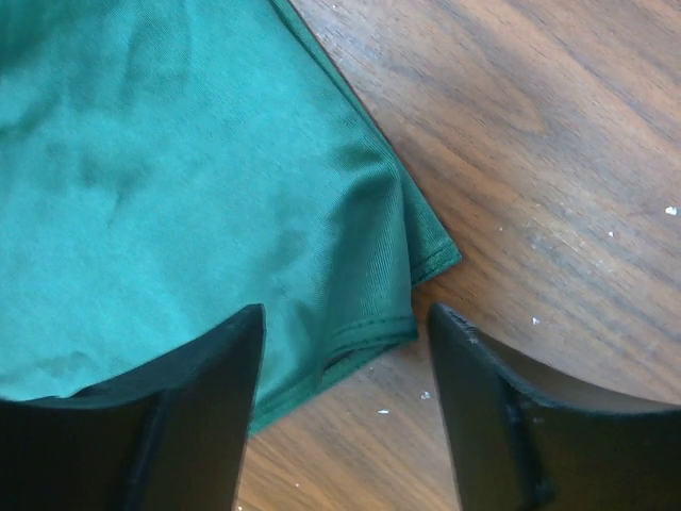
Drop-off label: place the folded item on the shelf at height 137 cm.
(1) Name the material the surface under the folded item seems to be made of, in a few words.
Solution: Wood, or a wood-look material
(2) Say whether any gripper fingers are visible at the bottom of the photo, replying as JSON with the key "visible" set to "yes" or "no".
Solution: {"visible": "yes"}
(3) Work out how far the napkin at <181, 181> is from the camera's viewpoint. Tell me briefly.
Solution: I'd estimate 16.8 centimeters.
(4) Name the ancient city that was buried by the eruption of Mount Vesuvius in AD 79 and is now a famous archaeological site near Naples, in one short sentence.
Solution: The city was Pompeii.
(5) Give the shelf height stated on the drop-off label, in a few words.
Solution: 137 cm
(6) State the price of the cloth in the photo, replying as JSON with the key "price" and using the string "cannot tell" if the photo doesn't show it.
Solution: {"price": "cannot tell"}
